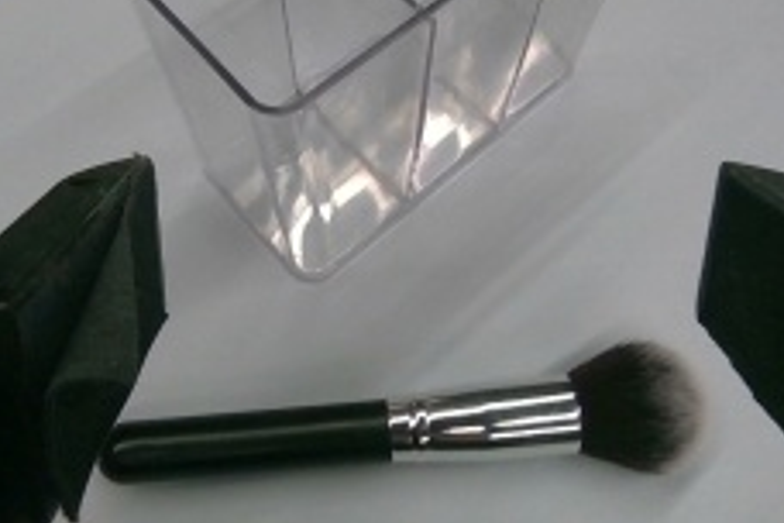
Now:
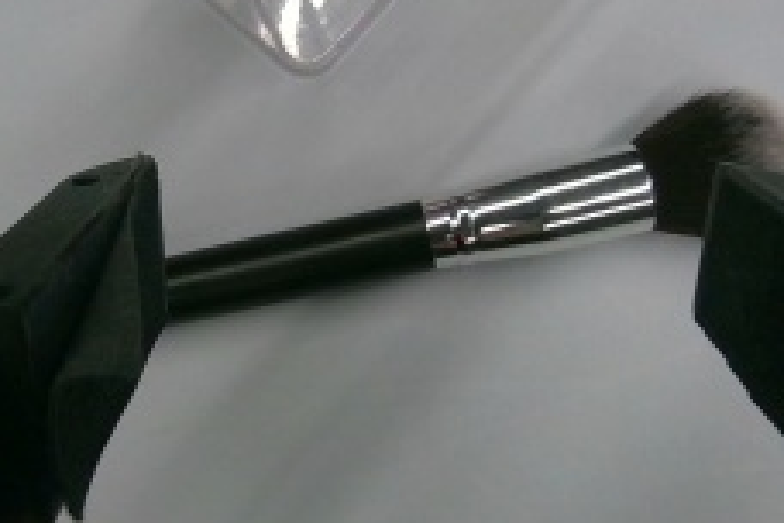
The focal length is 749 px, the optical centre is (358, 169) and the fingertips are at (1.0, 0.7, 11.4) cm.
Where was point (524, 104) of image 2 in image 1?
[483, 331]
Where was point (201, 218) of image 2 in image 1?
[200, 391]
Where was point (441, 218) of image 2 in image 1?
[402, 417]
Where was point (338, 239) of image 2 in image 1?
[314, 423]
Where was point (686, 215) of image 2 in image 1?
[605, 441]
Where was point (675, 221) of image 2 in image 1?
[596, 447]
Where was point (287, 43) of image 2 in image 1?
[295, 251]
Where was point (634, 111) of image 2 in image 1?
[573, 349]
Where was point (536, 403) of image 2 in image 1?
out of view
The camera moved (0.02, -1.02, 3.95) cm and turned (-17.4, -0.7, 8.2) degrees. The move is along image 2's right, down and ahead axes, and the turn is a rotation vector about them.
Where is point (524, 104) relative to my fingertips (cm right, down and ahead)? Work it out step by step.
Match in image 1: (483, 331)
Lens distortion: small
Corrected for the turn = (483, 331) rotated by (17.4, 0.7, -8.2) degrees = (496, 82)
Shift in x = 496 − 524 = -28 px
Pixels from centre = 496 − 358 = 138 px
Depth = (focal length × move right − pixels from centre × move ahead) ÷ shift = (749 × 0.02 − 138 × 3.95) ÷ (-28) = (14.98 − 545.1) ÷ (-28) = -530.12 ÷ (-28) = 18.9 cm
Right of the camera = (x − centre x) × depth ÷ focal length = (524 − 358) × 18.9 ÷ 749 = 4.2 cm
Down from the camera = (y − centre y) × depth ÷ focal length = (104 − 169) × 18.9 ÷ 749 = -1.6 cm
From the fingertips = (right, down, depth) − fingertips = (4.2, -1.6, 18.9) − (1.0, 0.7, 11.4) = (3.2, -2.3, 7.5) cm
Would the fingertips close on that exact spot? no
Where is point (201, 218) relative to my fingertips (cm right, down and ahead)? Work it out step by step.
Match in image 1: (200, 391)
Lens distortion: small
Corrected for the turn = (200, 391) rotated by (17.4, 0.7, -8.2) degrees = (232, 176)
Shift in y = 176 − 218 = -42 px
Pixels from centre = 176 − 169 = 7 px
Depth = (focal length × move down − pixels from centre × move ahead) ÷ shift = (749 × (-1.02) − 7 × 3.95) ÷ (-42) = (-763.98 − 27.65) ÷ (-42) = -791.63 ÷ (-42) = 18.8 cm
Right of the camera = (x − centre x) × depth ÷ focal length = (201 − 358) × 18.8 ÷ 749 = -3.9 cm
Down from the camera = (y − centre y) × depth ÷ focal length = (218 − 169) × 18.8 ÷ 749 = 1.2 cm
From the fingertips = (right, down, depth) − fingertips = (-3.9, 1.2, 18.8) − (1.0, 0.7, 11.4) = (-4.9, 0.5, 7.4) cm
Would the fingertips close on that exact spot? no
